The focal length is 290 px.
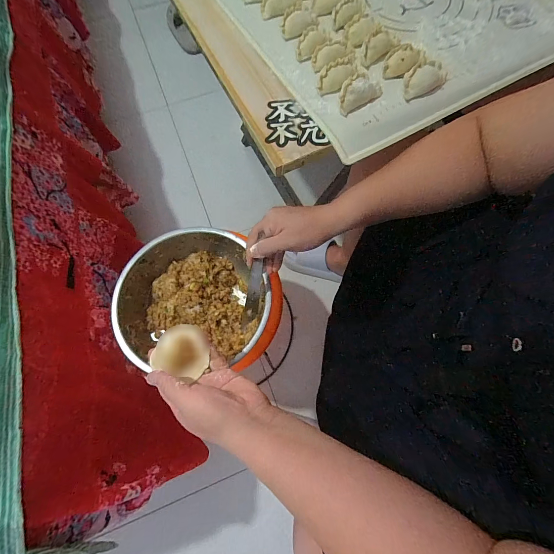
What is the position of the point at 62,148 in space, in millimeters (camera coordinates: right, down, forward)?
(-445, -267, 602)

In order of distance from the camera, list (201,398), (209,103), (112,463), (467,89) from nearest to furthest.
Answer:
(201,398)
(467,89)
(112,463)
(209,103)

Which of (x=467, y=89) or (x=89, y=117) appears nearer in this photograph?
(x=467, y=89)

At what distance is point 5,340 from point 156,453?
28.0 cm

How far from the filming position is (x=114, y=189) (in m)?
0.771

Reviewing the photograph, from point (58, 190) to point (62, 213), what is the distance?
4.8cm

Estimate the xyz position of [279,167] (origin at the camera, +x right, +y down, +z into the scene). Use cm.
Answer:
(0.3, -12.4, 32.6)

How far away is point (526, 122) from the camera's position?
314 mm

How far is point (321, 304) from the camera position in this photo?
2.699ft

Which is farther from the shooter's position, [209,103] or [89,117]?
[209,103]

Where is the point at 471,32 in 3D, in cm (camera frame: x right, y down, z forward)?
(25.7, -32.3, 38.3)

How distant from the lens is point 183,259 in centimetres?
49.9

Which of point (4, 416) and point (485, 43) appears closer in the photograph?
point (4, 416)

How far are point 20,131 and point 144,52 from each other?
107.1 cm

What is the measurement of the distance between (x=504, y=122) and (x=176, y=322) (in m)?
0.499

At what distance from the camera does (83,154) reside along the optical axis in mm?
665

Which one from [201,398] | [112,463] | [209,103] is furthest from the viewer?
[209,103]

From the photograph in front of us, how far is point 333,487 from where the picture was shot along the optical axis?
0.738ft

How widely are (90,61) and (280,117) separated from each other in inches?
43.25

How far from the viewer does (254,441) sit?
0.804ft

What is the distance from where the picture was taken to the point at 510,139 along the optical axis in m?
0.326

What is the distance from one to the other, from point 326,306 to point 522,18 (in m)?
0.639

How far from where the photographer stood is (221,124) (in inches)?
40.24
